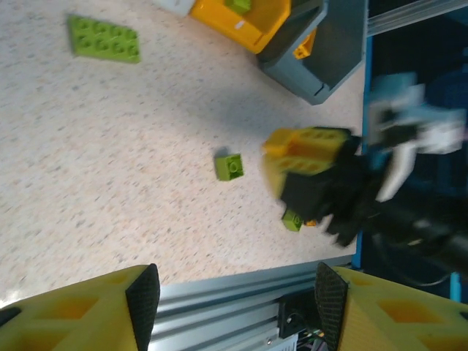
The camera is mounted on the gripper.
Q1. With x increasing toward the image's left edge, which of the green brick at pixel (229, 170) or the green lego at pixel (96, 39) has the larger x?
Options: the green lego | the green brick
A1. the green lego

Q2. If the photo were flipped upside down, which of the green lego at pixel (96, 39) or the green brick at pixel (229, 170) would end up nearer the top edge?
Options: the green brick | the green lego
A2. the green brick

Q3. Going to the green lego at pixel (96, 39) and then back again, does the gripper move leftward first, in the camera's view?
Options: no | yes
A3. yes

